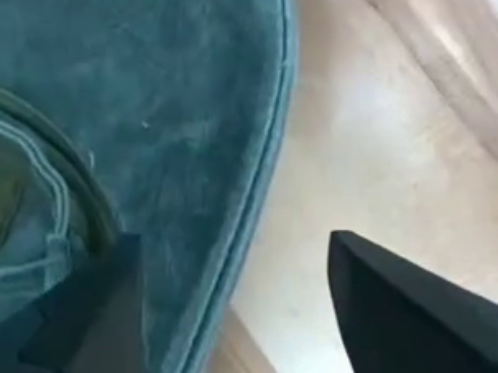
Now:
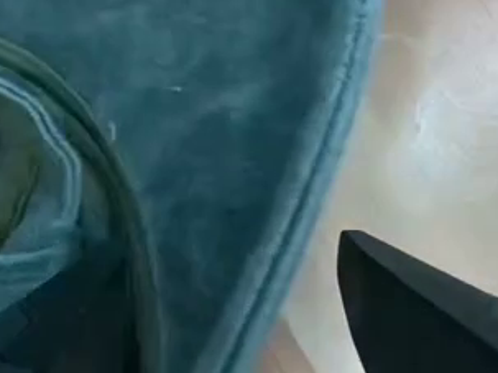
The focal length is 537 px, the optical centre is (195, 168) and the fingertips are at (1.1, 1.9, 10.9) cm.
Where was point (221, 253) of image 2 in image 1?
[188, 250]
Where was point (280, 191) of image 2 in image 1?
[231, 200]
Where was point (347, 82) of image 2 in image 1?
[275, 118]
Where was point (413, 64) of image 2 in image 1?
[320, 100]
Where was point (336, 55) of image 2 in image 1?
[267, 98]
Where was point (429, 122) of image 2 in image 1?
[334, 143]
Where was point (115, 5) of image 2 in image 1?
[90, 58]
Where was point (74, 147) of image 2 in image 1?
[60, 173]
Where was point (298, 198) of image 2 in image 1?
[244, 204]
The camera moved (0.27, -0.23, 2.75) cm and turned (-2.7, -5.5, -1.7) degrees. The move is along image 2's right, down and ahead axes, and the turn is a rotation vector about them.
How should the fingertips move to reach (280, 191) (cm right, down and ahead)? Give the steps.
Match in image 1: (231, 200)
Lens distortion: small
Corrected for the turn = (231, 200) rotated by (2.7, 5.5, 1.7) degrees = (283, 177)
Disparity in y = 177 - 191 = -14 px
Pixels from centre = 177 - 168 = 9 px
Depth = (focal length * move down - pixels from centre * move ahead) / disparity = (537 * (-0.23) - 9 * 2.75) / (-14) = (-123.51 - 24.75) / (-14) = -148.26 / (-14) = 10.6 cm
Right of the camera = (x - centre x) * depth / focal length = (280 - 195) * 10.6 / 537 = 1.7 cm
Down from the camera = (y - centre y) * depth / focal length = (191 - 168) * 10.6 / 537 = 0.5 cm
Offset = (right, down, depth) - fingertips = (1.7, 0.5, 10.6) - (1.1, 1.9, 10.9) = (0.6, -1.4, -0.3) cm
Is that point where the fingertips would close? maybe
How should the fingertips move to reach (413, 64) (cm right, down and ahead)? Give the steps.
Match in image 1: (320, 100)
Lens distortion: small
Corrected for the turn = (320, 100) rotated by (2.7, 5.5, 1.7) degrees = (379, 76)
Disparity in x = 379 - 413 = -34 px
Pixels from centre = 379 - 195 = 184 px
Depth = (focal length * move right - pixels from centre * move ahead) / disparity = (537 * 0.27 - 184 * 2.75) / (-34) = (144.99 - 506) / (-34) = -361.01 / (-34) = 10.6 cm
Right of the camera = (x - centre x) * depth / focal length = (413 - 195) * 10.6 / 537 = 4.3 cm
Down from the camera = (y - centre y) * depth / focal length = (64 - 168) * 10.6 / 537 = -2.1 cm
Offset = (right, down, depth) - fingertips = (4.3, -2.1, 10.6) - (1.1, 1.9, 10.9) = (3.2, -4.0, -0.3) cm
Is that point where the fingertips would close? no
